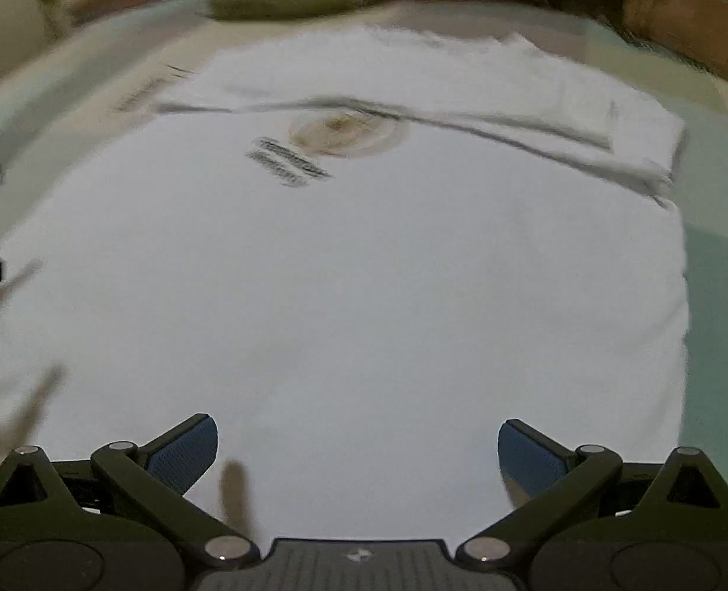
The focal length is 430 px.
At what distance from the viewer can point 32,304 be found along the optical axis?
227mm

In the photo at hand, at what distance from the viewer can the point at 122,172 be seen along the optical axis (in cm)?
30.6

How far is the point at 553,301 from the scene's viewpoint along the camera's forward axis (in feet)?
0.61

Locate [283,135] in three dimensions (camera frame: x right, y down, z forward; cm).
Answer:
(-5.8, -11.6, 30.0)

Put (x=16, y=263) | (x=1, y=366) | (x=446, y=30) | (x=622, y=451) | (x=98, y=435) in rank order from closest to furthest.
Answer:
(x=622, y=451), (x=98, y=435), (x=1, y=366), (x=16, y=263), (x=446, y=30)

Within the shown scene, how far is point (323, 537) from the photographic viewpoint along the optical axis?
137 mm

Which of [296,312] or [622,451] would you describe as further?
[296,312]

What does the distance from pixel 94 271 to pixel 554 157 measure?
30.2 centimetres

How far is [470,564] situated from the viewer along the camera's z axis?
0.174 ft

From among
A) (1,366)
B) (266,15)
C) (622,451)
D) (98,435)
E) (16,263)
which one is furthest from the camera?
(266,15)

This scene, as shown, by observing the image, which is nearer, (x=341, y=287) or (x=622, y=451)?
(x=622, y=451)

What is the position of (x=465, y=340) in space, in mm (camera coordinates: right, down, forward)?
(43, 19, 180)

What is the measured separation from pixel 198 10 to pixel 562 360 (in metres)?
0.85

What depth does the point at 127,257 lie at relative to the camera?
0.24 metres

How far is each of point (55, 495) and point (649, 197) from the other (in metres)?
0.31

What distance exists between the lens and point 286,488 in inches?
5.88

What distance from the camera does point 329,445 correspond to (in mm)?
158

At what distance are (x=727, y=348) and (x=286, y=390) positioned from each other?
0.697 ft

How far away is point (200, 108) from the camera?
0.36 metres

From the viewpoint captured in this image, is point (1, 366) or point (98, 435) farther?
point (1, 366)

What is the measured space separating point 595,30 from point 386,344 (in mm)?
549

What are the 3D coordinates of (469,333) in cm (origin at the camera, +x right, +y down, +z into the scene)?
(4.5, 1.6, 18.2)

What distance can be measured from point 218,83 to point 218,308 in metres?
0.29
